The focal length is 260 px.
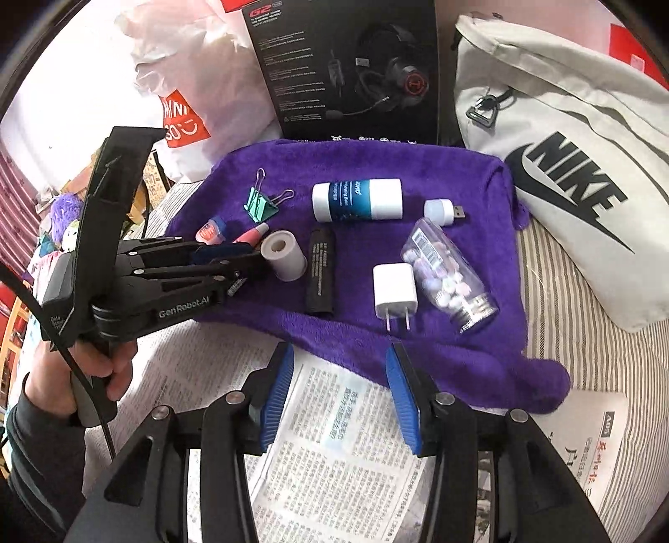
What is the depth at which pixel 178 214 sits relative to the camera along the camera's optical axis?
0.246 metres

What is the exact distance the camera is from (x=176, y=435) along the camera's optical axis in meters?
0.056

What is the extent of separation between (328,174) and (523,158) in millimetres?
206

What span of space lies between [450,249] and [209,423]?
0.156 m

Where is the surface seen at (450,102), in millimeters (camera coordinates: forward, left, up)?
(215, -125, 204)

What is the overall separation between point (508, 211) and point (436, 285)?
0.315ft

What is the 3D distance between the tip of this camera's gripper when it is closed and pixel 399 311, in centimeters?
5.4

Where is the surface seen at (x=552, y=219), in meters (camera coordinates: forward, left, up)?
(0.164, -0.189, 0.058)

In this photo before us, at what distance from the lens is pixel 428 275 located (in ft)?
0.528

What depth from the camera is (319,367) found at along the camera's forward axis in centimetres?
16.9

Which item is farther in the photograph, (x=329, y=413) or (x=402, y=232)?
(x=402, y=232)

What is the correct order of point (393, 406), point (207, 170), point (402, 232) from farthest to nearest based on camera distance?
1. point (207, 170)
2. point (402, 232)
3. point (393, 406)

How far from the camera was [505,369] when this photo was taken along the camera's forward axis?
11.1 cm

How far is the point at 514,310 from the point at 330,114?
11.37 inches

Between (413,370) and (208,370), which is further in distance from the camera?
(208,370)

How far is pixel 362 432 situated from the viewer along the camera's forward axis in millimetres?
142

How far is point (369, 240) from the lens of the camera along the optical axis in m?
0.214

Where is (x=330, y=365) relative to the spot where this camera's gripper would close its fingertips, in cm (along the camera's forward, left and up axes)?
(3.9, 0.7, -1.9)

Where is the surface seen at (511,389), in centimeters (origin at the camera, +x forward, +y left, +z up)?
(11.1, -9.5, -5.9)

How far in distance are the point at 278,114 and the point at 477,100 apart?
24.7cm

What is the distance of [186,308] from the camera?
0.390 feet

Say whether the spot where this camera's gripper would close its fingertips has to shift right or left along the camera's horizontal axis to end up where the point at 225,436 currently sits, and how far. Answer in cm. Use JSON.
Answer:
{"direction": "left", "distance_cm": 3.2}

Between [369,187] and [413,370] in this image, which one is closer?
[413,370]

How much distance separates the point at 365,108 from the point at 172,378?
0.343 meters

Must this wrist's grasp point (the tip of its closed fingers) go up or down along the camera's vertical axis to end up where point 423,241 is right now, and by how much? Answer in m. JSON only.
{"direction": "up", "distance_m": 0.066}

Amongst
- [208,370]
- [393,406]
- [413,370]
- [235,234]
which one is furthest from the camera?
[235,234]

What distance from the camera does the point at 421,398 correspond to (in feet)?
0.264
